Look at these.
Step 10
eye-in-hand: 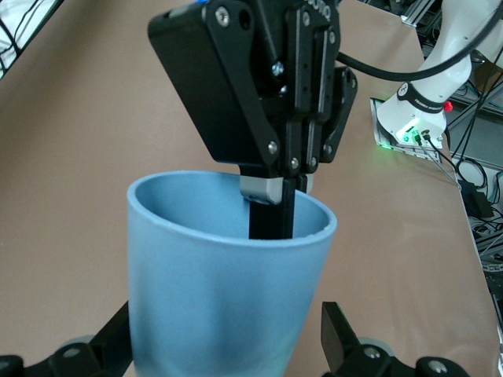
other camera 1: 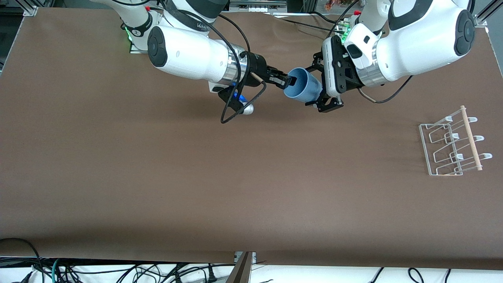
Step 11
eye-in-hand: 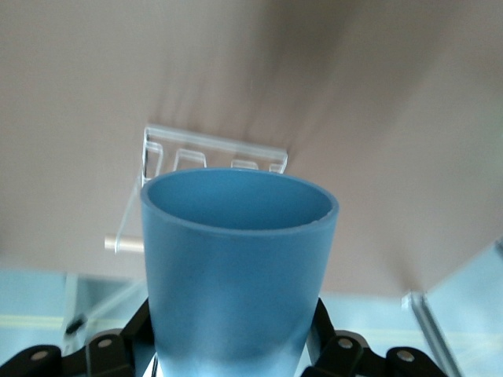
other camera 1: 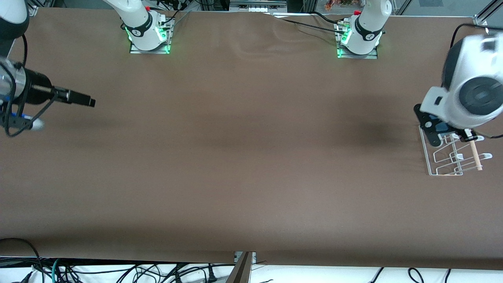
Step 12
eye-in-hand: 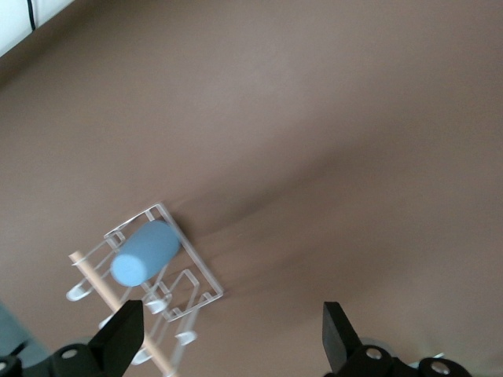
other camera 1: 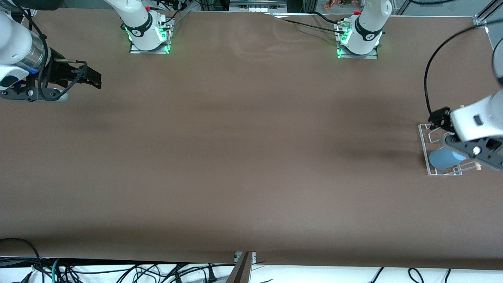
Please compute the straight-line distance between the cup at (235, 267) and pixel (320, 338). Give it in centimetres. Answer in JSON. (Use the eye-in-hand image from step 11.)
{"estimate_cm": 5.5}
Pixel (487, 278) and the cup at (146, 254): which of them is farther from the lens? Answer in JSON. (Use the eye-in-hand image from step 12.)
{"estimate": "pixel (487, 278)"}
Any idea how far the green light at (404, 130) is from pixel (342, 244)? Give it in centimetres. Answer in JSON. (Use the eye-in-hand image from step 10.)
{"estimate_cm": 43.8}
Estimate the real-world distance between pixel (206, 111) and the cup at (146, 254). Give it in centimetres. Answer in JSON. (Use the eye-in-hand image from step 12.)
{"estimate_cm": 25.2}
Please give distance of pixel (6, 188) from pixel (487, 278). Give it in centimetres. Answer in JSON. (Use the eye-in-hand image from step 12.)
{"estimate_cm": 93.2}
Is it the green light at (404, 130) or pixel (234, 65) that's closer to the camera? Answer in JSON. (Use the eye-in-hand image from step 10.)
{"estimate": "pixel (234, 65)"}
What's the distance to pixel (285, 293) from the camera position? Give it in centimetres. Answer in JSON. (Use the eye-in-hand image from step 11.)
{"estimate_cm": 9.9}
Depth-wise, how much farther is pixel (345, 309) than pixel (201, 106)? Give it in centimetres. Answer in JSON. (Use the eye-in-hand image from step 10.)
{"estimate_cm": 46.8}
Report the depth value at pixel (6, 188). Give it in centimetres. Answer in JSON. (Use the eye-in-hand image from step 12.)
{"estimate_cm": 58.3}
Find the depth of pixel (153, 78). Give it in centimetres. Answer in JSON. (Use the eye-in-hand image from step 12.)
{"estimate_cm": 50.7}
